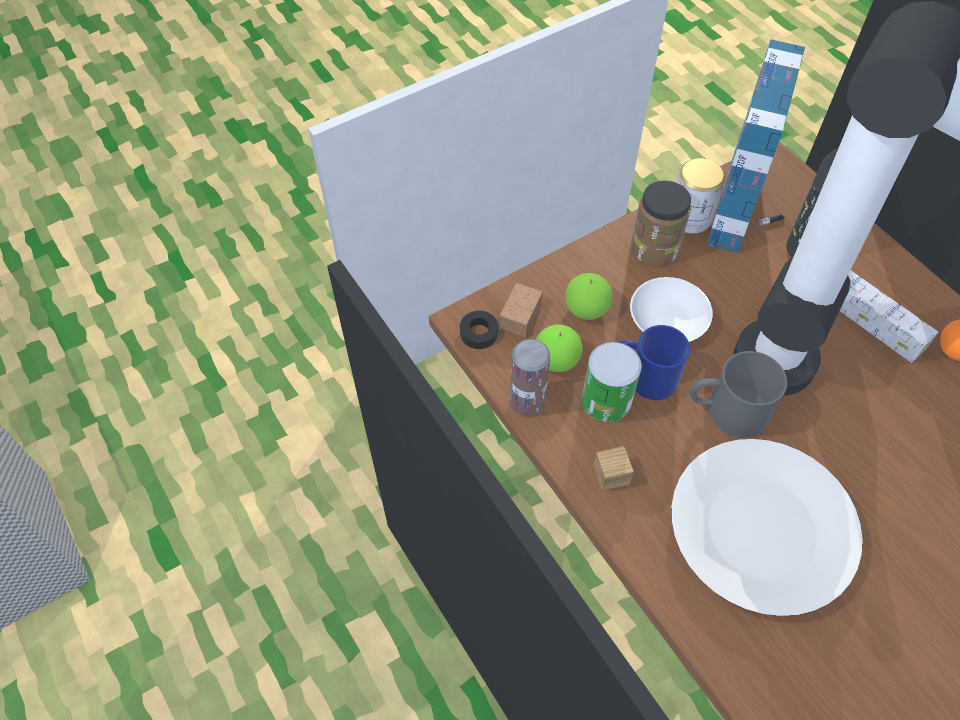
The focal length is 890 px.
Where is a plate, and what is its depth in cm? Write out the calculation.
Pixel: (766, 527)
Opposite edges: (697, 457), (836, 597)
Size in the image = sqrt((836 - 697)**2 + (597 - 457)**2) = 197 px
True size ~ 25.3 cm
Depth = focal length * true size / size in the image = 890 * 25.3 / 197 = 114.3 cm
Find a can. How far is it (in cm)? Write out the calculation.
Pixel: (529, 377)
Opposite edges: (511, 376), (547, 378)
Size in the image = sqrt((547 - 511)**2 + (378 - 376)**2) = 36 px
True size ~ 5.0 cm
Depth = focal length * true size / size in the image = 890 * 5.0 / 36 = 123.6 cm
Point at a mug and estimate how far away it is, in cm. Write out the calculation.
Pixel: (749, 385)
Opposite edges: (713, 421), (777, 362)
Size in the image = sqrt((777 - 713)**2 + (421 - 362)**2) = 87 px
True size ~ 12.4 cm
Depth = focal length * true size / size in the image = 890 * 12.4 / 87 = 126.9 cm
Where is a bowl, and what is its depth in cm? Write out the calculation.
Pixel: (672, 306)
Opposite edges: (631, 298), (711, 315)
Size in the image = sqrt((711 - 631)**2 + (315 - 298)**2) = 82 px
True size ~ 12.8 cm
Depth = focal length * true size / size in the image = 890 * 12.8 / 82 = 138.9 cm
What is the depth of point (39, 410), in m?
2.15
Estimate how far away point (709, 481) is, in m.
1.26
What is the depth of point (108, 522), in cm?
199.5
